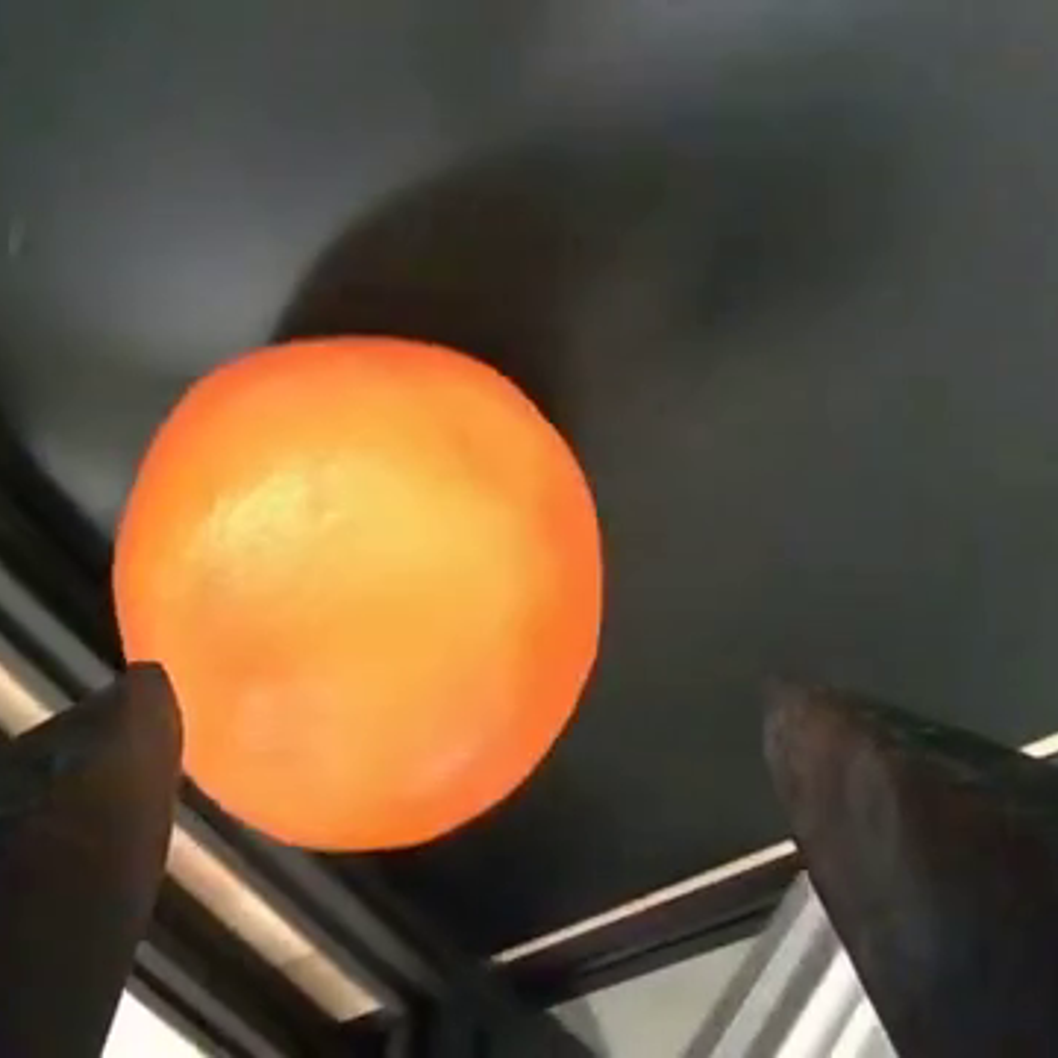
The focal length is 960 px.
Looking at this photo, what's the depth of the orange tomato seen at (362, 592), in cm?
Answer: 11.7
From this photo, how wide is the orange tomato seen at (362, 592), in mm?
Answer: 68
